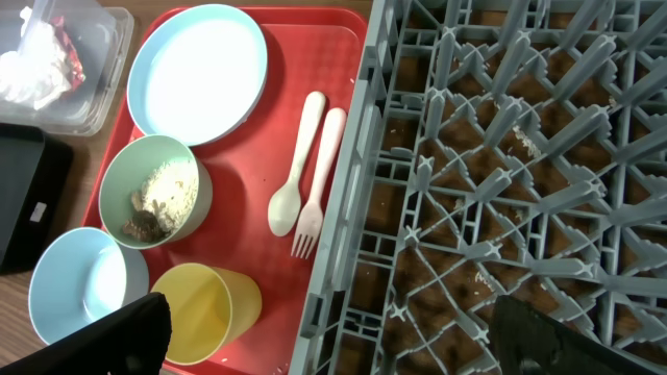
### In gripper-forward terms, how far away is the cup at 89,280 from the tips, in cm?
23.0

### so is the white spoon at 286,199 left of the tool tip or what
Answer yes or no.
yes

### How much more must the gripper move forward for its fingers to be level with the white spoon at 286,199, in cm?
23.8

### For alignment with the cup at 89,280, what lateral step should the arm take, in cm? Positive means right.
-27.8

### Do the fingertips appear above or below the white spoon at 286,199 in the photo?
below

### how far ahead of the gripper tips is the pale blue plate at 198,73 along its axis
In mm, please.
363

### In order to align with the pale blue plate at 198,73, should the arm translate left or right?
left

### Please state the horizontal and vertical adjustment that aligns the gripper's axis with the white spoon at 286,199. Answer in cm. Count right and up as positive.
(-4.7, -8.5)

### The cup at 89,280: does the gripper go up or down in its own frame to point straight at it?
down

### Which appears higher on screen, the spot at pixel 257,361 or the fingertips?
the fingertips

